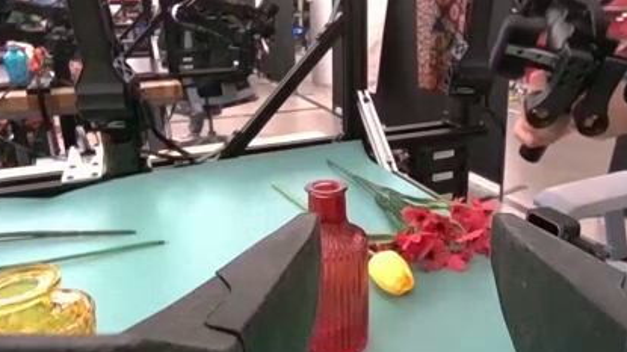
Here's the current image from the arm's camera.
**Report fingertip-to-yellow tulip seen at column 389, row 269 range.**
Roughly 33.6 centimeters.

